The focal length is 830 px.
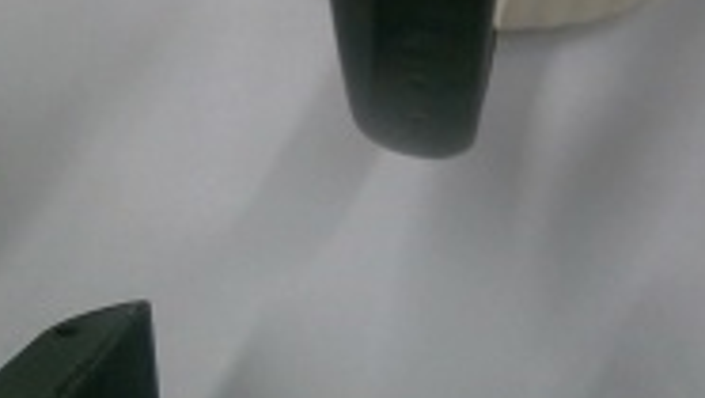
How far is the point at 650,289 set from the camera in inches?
4.75

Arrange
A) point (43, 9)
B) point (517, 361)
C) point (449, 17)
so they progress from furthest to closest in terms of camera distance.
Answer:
point (43, 9), point (517, 361), point (449, 17)

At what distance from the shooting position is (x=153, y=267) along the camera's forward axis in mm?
126

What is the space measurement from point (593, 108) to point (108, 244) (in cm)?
7.9

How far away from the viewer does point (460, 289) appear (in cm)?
12.2

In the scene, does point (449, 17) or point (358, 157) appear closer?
point (449, 17)

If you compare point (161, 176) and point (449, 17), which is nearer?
point (449, 17)

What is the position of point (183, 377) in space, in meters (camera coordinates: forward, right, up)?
(0.118, -0.024, -0.026)

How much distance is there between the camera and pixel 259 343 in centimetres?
12.0

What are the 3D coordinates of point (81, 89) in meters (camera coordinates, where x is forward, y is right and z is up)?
(0.139, -0.044, 0.018)

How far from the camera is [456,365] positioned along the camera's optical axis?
0.12 m

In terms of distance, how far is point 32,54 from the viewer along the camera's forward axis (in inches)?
5.61

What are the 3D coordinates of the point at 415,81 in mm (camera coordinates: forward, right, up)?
(77, 6, 11)

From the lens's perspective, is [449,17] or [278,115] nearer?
[449,17]

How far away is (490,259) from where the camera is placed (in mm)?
124

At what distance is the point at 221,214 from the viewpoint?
12.9 cm

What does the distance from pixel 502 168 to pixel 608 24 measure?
1.28 inches

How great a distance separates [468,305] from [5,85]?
8.4 centimetres

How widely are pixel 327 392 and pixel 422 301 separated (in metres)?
0.02

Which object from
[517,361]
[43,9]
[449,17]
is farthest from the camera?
[43,9]

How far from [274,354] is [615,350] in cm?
5.0

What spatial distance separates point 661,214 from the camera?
0.411 feet
